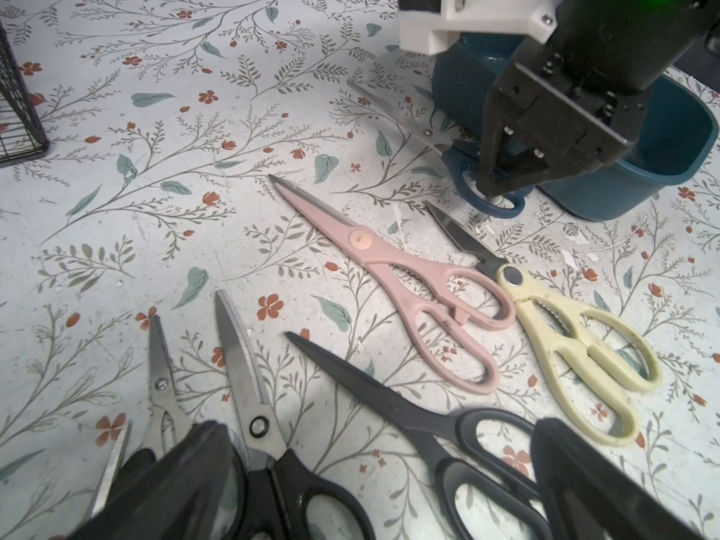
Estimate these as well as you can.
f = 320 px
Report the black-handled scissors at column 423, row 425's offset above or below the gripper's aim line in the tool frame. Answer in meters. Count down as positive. 0.074
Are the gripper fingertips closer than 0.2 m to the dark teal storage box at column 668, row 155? No.
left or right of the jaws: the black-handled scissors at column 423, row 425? right
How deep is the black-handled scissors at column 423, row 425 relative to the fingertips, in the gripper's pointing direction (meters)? 0.057
